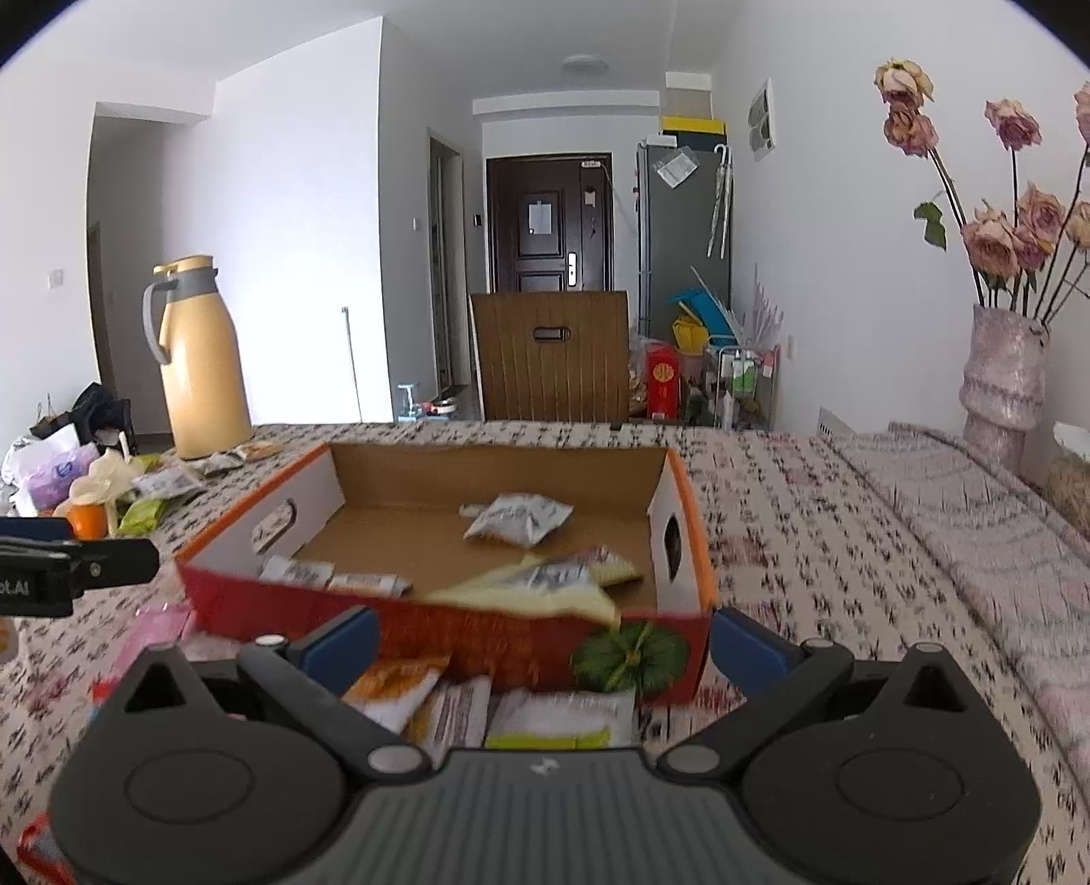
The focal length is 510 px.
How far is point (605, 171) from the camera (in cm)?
399.8
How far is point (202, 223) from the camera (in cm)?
247.3
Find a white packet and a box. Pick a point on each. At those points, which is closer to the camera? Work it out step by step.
White packet: at (520, 521), depth ≈ 40.6 cm
Box: at (361, 508), depth ≈ 48.3 cm
Depths: 40.6 < 48.3
Answer: white packet
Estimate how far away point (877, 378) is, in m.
1.055
